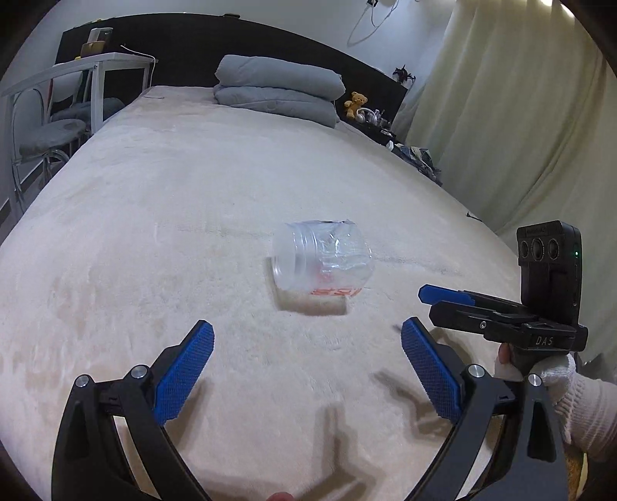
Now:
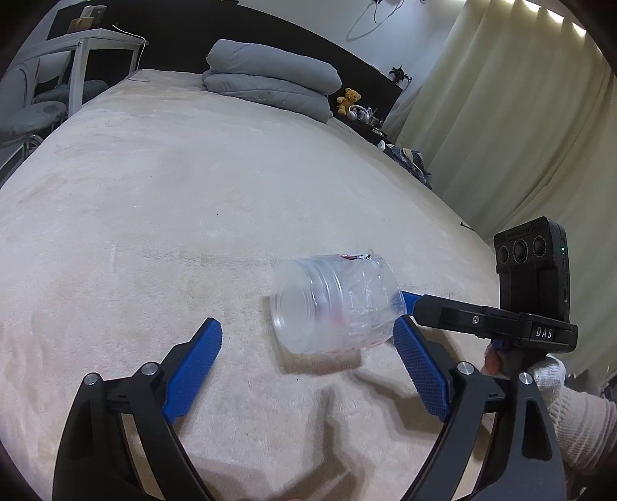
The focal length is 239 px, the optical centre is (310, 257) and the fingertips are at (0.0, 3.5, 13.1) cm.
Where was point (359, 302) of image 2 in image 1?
[329, 249]
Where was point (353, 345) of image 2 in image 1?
[329, 283]
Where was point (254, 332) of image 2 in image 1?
[258, 280]
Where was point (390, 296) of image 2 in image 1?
[357, 248]
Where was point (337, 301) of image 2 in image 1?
[313, 247]
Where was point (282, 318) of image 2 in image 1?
[279, 268]
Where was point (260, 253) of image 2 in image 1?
[266, 228]
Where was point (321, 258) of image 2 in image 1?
[305, 222]
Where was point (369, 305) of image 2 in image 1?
[338, 252]
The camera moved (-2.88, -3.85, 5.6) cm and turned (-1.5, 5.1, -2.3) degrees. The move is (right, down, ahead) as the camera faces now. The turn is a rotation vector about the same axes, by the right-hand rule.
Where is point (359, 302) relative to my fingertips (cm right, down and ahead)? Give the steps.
Match in image 1: (329, 249)
Lens distortion: small
Corrected for the turn = (329, 249) rotated by (1.5, -5.1, 2.3) degrees = (308, 243)
Disparity in y = 243 - 302 = -59 px
Pixels from centre = 243 - 257 = -14 px
Depth = (focal length * move down - pixels from centre * move ahead) / disparity = (239 * (-3.85) - (-14) * 5.6) / (-59) = (-920.15 - (-78.4)) / (-59) = -841.75 / (-59) = 14.3 cm
Right of the camera = (x - centre x) * depth / focal length = (359 - 310) * 14.3 / 239 = 2.9 cm
Down from the camera = (y - centre y) * depth / focal length = (302 - 257) * 14.3 / 239 = 2.7 cm
Offset = (right, down, depth) - fingertips = (2.9, 2.7, 14.3) - (0.0, 3.5, 13.1) = (2.9, -0.8, 1.2) cm
Is that point where the fingertips would close? maybe
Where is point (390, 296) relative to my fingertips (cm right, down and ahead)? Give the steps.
Match in image 1: (357, 248)
Lens distortion: small
Corrected for the turn = (357, 248) rotated by (1.5, -5.1, 2.3) degrees = (336, 243)
Disparity in x = 336 - 390 = -54 px
Pixels from centre = 336 - 310 = 26 px
Depth = (focal length * move right - pixels from centre * move ahead) / disparity = (239 * (-2.88) - 26 * 5.6) / (-54) = (-688.32 - 145.6) / (-54) = -833.92 / (-54) = 15.4 cm
Right of the camera ~ 5.4 cm
Down from the camera ~ 2.7 cm
Offset = (right, down, depth) - fingertips = (5.4, 2.7, 15.4) - (0.0, 3.5, 13.1) = (5.4, -0.8, 2.3) cm
Is that point where the fingertips would close? no
